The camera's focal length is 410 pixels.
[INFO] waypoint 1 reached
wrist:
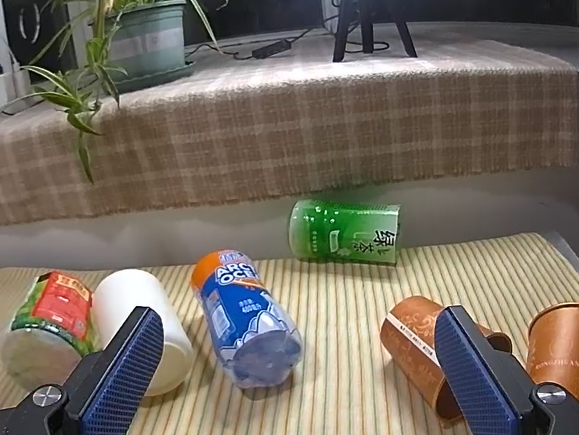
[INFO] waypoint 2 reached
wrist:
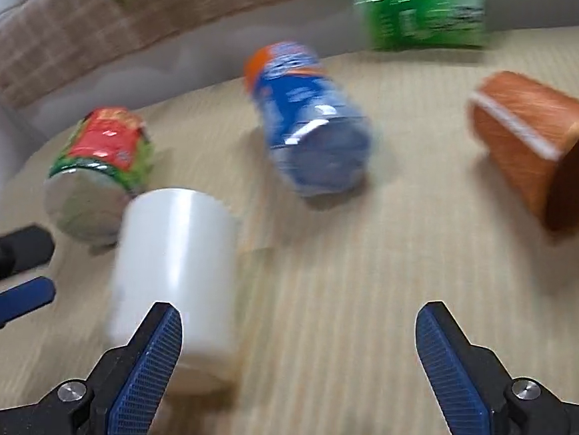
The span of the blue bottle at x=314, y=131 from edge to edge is 2 in.
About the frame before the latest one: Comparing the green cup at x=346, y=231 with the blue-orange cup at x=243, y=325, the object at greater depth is the green cup.
